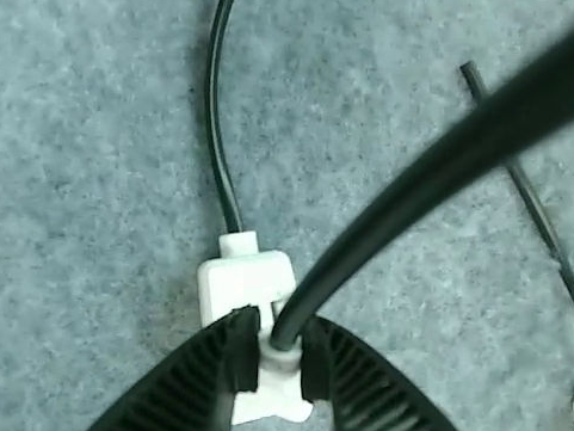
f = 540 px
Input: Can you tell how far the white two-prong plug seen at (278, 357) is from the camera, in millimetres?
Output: about 121mm
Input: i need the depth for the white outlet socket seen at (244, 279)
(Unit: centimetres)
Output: about 15.9cm
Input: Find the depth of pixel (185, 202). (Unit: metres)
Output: about 0.172m
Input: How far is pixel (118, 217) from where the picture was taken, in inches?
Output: about 6.6in
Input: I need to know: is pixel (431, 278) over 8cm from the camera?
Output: yes
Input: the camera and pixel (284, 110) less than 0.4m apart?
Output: yes
